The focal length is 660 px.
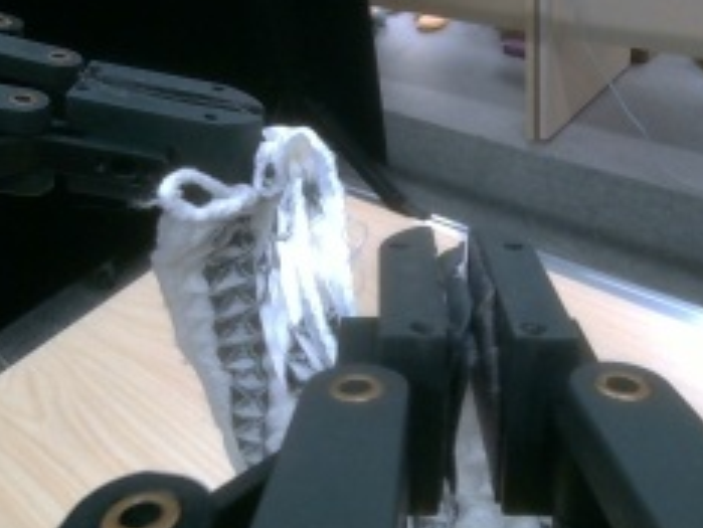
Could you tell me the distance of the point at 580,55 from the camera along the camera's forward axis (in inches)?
69.91

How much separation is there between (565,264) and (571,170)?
383mm

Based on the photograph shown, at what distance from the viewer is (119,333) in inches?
23.66

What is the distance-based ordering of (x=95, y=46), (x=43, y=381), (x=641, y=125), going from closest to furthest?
(x=43, y=381), (x=95, y=46), (x=641, y=125)

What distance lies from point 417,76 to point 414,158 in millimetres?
494

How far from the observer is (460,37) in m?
2.45

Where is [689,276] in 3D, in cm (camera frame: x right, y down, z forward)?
(72.9, 2.6, 137.6)

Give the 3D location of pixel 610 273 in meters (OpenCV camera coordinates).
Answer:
(0.574, 0.019, 1.422)

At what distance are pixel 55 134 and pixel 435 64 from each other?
90.48 inches

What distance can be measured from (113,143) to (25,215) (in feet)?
4.26

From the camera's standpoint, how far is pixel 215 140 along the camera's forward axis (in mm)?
146

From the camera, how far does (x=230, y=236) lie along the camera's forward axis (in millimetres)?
160

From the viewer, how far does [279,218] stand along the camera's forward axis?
6.44 inches

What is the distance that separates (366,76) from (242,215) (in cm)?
144.5

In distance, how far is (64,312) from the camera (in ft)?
4.75

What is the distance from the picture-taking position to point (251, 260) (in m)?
0.16

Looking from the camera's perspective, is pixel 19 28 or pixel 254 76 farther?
pixel 254 76

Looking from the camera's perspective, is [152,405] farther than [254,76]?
No

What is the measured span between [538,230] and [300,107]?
2.175ft

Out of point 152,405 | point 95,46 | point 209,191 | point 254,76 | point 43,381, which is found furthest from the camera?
point 254,76

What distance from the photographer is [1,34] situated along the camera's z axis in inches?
6.16

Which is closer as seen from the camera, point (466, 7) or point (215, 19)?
point (215, 19)

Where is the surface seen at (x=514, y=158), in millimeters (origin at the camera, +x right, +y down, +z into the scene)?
(456, -296, 1800)
